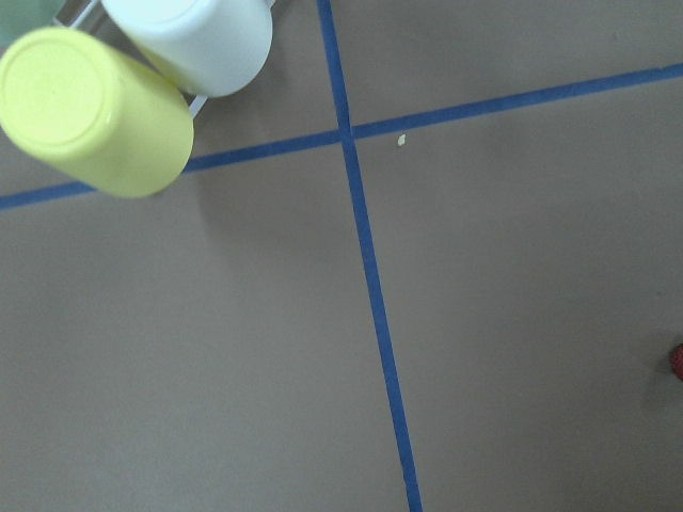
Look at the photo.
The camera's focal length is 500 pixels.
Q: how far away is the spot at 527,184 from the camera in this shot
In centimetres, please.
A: 37.7cm
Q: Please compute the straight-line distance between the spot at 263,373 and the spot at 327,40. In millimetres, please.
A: 261mm
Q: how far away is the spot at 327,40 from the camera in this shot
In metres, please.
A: 0.380m
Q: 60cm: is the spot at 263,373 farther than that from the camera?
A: No
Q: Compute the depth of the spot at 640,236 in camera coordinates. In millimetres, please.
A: 374mm
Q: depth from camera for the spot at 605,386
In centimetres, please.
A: 37.5cm
